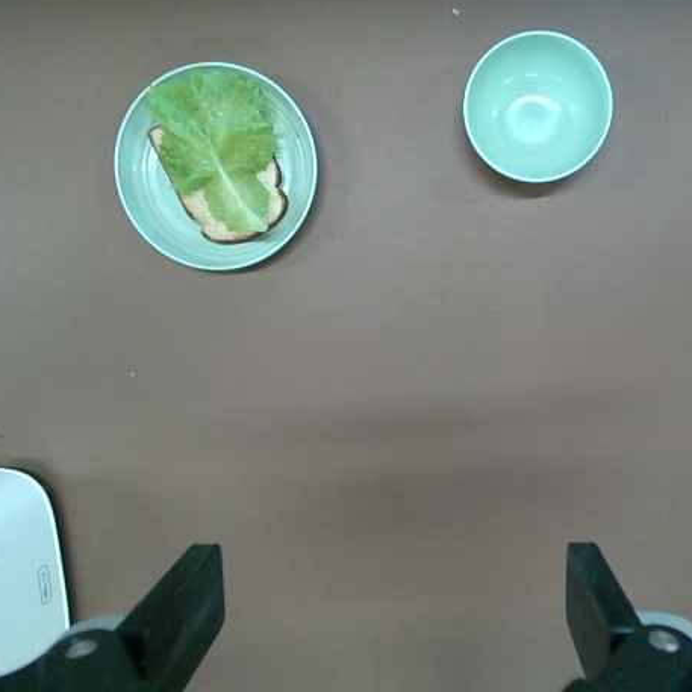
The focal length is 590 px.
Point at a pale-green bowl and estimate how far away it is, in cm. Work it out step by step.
Pixel: (538, 105)
Opposite edges: (484, 160), (591, 53)
Size in the image = sqrt((591 - 484)^2 + (160 - 53)^2) = 151 px
True size: about 13.4 cm
Depth = focal length * true size / size in the image = 590 * 13.4 / 151 = 52.4 cm
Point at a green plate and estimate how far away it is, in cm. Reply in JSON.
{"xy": [150, 203], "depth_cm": 58.4}
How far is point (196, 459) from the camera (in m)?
0.622
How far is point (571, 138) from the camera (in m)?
0.563
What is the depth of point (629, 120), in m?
0.581
